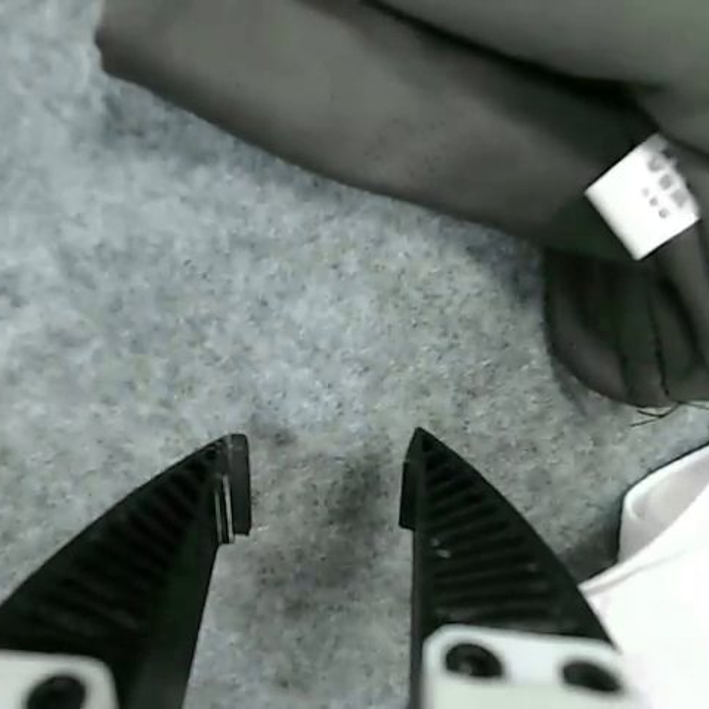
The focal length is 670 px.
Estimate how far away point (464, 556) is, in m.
0.093
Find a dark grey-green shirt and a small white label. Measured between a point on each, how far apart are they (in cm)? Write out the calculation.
Dark grey-green shirt: pixel (412, 104), depth ≈ 10.4 cm
Small white label: pixel (643, 197), depth ≈ 10.2 cm
Gap in the image plane ≈ 3.7 cm
Depth gap = 10.4 - 10.2 = 0.2 cm
Distance = √(gap in the image plane² + depth gap²) = √(3.7² + 0.2²) = 3.7 cm
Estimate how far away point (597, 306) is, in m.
0.127
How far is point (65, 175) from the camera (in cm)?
11.1
